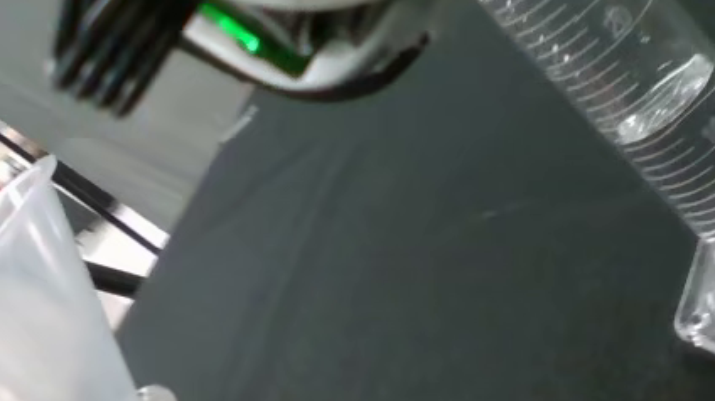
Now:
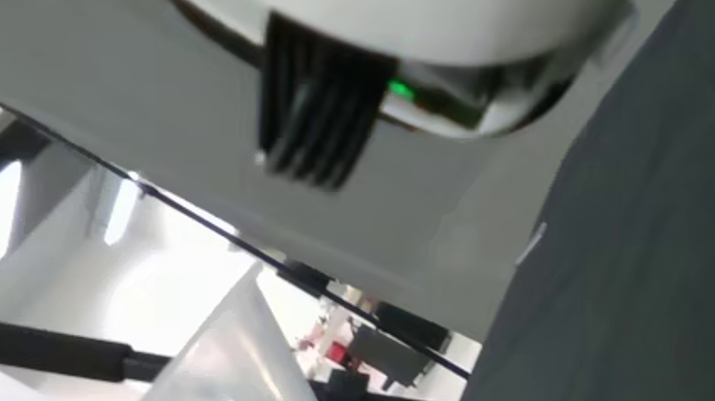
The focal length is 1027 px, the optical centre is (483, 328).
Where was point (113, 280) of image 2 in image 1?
out of view
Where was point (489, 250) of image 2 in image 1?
[186, 115]
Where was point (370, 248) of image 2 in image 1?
[50, 89]
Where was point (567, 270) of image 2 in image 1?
[276, 161]
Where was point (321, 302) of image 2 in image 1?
out of view
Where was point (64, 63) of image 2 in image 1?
out of view
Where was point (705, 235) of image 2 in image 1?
[413, 157]
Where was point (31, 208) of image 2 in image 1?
out of view
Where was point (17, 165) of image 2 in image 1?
out of view
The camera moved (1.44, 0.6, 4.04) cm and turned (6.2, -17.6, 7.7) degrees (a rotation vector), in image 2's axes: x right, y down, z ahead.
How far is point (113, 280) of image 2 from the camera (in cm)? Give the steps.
Same point in image 1: out of view, so can't triangulate
Estimated depth ≈ 566.2 cm
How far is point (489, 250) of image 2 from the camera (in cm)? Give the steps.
Same point in image 1: (186, 115)
Lens distortion: small
With the camera's turn undone = (186, 115) rotated by (-6.2, 17.6, -7.7) degrees = (494, 254)
Shift in x = 494 − 489 = 5 px, too small to triangulate
Estimated depth ≈ 200.9 cm
